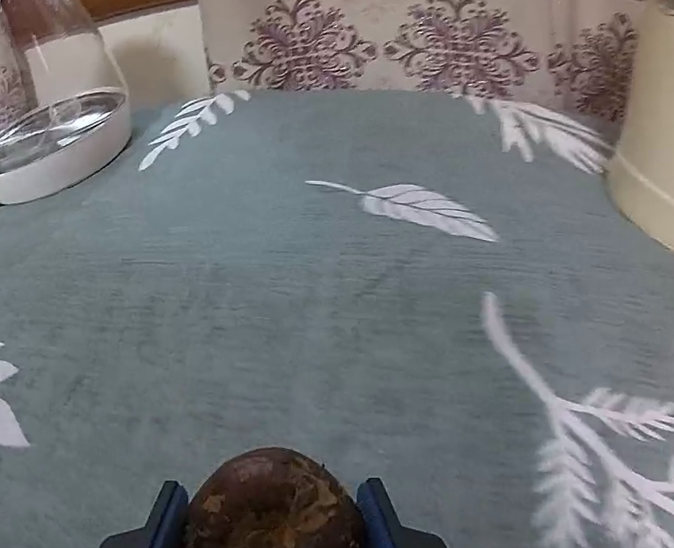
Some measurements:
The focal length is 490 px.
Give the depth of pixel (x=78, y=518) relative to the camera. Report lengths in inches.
4.9 inches.

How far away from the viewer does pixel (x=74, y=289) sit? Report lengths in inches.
8.5 inches.

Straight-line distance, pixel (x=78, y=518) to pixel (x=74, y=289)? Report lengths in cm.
12.5 centimeters.

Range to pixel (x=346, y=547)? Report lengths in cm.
9.4 centimeters.

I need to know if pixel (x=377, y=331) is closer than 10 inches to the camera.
Yes.

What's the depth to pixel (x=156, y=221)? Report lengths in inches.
10.3 inches.

